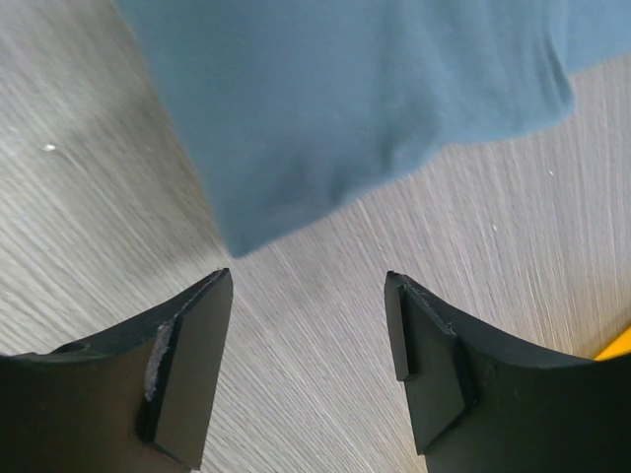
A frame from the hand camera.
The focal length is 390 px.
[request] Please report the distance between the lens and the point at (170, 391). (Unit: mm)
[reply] 88 mm
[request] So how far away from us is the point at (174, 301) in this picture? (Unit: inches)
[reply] 4.3 in
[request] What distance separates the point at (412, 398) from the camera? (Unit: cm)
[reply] 11.6 cm
